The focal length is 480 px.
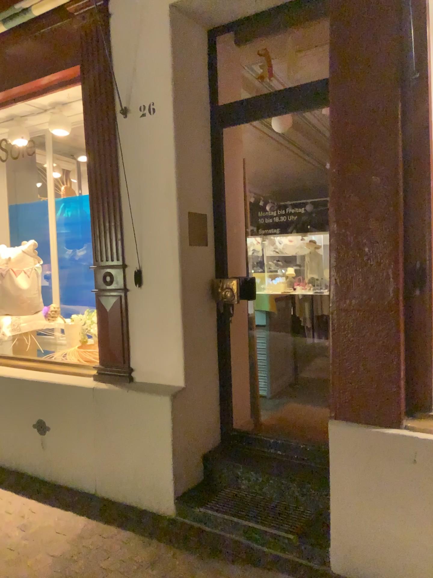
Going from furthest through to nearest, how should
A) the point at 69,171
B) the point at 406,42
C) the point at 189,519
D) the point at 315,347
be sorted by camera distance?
the point at 315,347 → the point at 69,171 → the point at 189,519 → the point at 406,42

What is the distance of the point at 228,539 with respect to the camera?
244 centimetres

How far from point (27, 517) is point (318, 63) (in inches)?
143

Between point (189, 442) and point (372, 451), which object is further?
point (189, 442)

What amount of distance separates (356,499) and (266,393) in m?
2.10

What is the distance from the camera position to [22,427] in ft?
11.3

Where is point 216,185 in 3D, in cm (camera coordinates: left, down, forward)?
(-1, -62, 308)

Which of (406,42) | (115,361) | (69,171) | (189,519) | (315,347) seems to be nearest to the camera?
(406,42)

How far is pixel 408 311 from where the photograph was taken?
204 centimetres

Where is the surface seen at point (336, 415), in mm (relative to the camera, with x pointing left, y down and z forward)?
(-545, 600, 2182)

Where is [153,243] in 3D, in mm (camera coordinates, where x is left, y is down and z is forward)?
(373, -233, 2893)

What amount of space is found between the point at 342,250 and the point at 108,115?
1.76 m

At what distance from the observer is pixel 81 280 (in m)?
4.46

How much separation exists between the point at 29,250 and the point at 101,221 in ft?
4.86

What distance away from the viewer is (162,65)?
9.22 ft

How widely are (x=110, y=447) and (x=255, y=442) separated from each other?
0.90 meters

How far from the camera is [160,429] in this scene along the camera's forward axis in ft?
9.06

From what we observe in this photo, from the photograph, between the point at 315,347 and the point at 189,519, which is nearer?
the point at 189,519

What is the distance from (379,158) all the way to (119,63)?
5.74 ft

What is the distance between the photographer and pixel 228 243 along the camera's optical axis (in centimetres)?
318

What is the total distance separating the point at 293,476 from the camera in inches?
106

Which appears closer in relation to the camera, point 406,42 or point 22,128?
point 406,42

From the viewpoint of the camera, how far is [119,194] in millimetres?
3023
